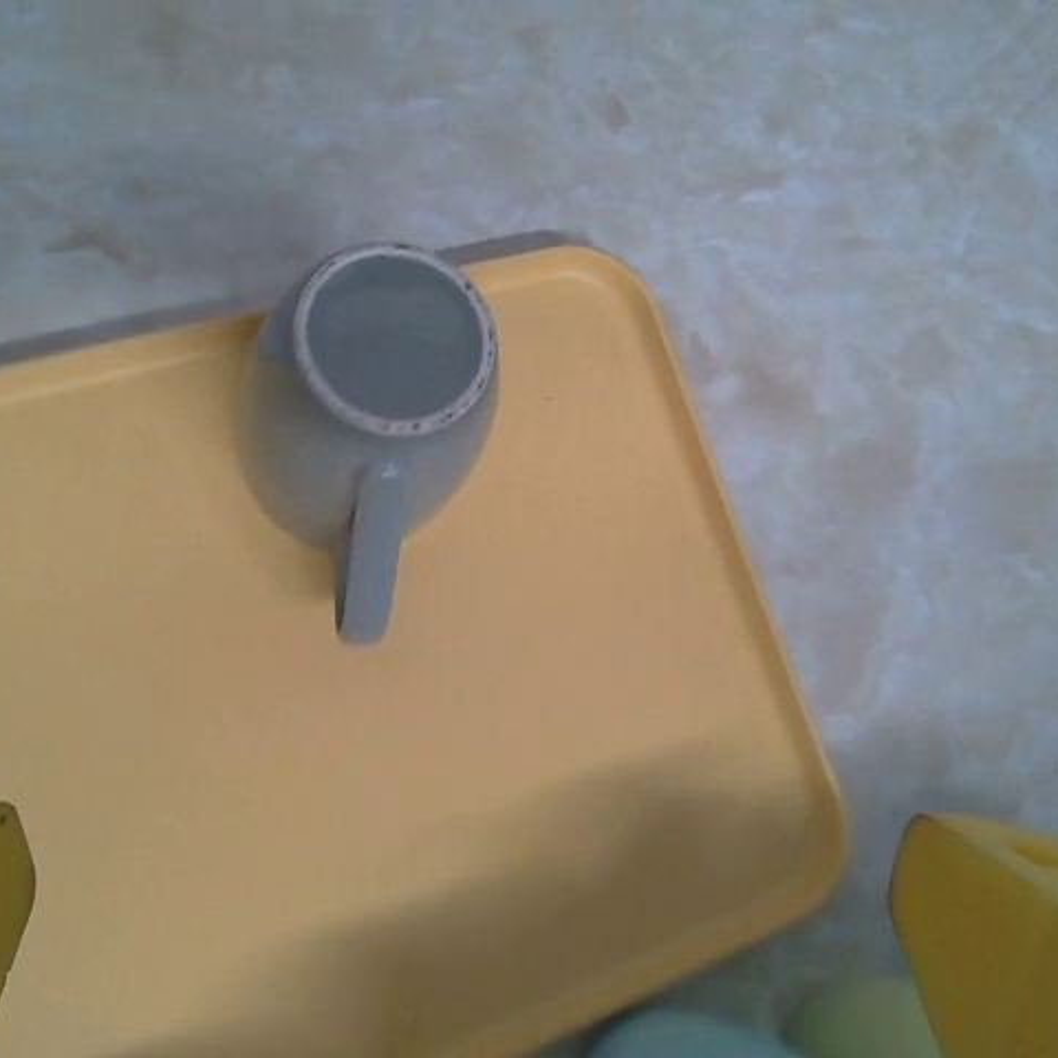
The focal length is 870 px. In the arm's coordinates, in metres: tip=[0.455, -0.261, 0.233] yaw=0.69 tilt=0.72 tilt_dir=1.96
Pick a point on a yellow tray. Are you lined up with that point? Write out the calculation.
Yellow tray: at (448, 838)
Spot straight below the gripper: (300, 773)
Gap right in the picture ≈ 0.052 m
Gap up in the picture ≈ -0.022 m
Picture right, in the arm's axes = (cos(yaw), sin(yaw)) = (cos(0.69), sin(0.69)) = (0.771, 0.637)
Picture up, in the arm's axes = (-sin(yaw), cos(yaw)) = (-0.637, 0.771)
Move = gap right × picture right + gap up × picture up = 0.052 × (0.771, 0.637) + (-0.022) × (-0.637, 0.771) = (0.054, 0.016) m
Target = tip + move = (0.455, -0.261) + (0.054, 0.016) = (0.509, -0.245) m
Distance to move = √(0.054² + 0.016²) = 0.056 m
Lined up (within 0.02 m)? 0.056 ≥ 0.02, so no
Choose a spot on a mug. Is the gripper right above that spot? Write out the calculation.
Mug: at (373, 364)
Spot straight below the gripper: (300, 773)
Gap right in the picture ≈ 0.006 m
Gap up in the picture ≈ 0.104 m
Picture right, in the arm's axes = (cos(yaw), sin(yaw)) = (cos(0.69), sin(0.69)) = (0.771, 0.637)
Picture up, in the arm's axes = (-sin(yaw), cos(yaw)) = (-0.637, 0.771)
Move = gap right × picture right + gap up × picture up = 0.006 × (0.771, 0.637) + 0.104 × (-0.637, 0.771) = (-0.062, 0.084) m
Target = tip + move = (0.455, -0.261) + (-0.062, 0.084) = (0.393, -0.177) m
Distance to move = √((-0.062)² + 0.084²) = 0.104 m
Lined up (within 0.02 m)? 0.104 ≥ 0.02, so no
